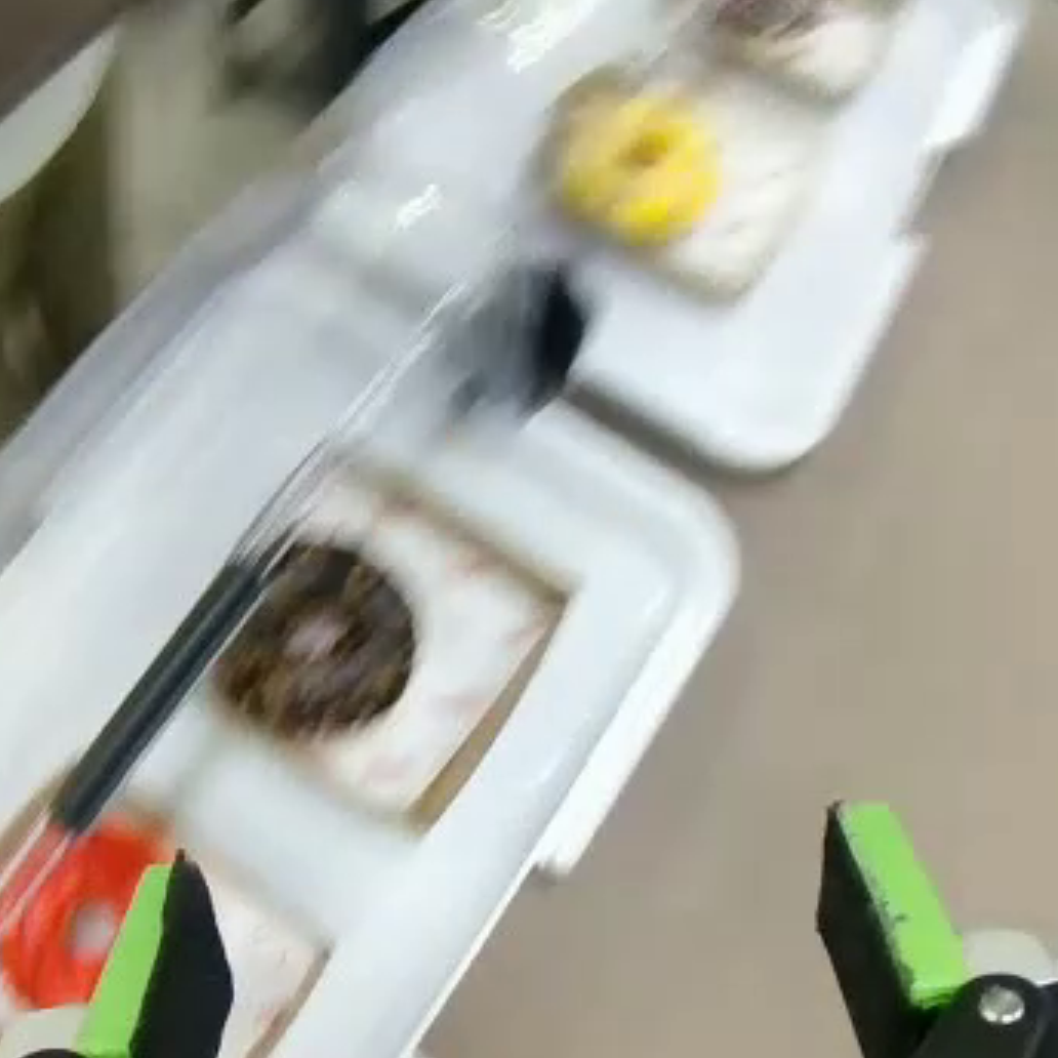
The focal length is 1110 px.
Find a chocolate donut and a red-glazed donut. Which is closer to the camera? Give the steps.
Chocolate donut: at (321, 656), depth ≈ 48.3 cm
Red-glazed donut: at (47, 954), depth ≈ 42.2 cm
Depths: 42.2 < 48.3
Closer: red-glazed donut
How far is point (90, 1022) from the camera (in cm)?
11.0
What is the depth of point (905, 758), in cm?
50.6
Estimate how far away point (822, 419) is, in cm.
53.7
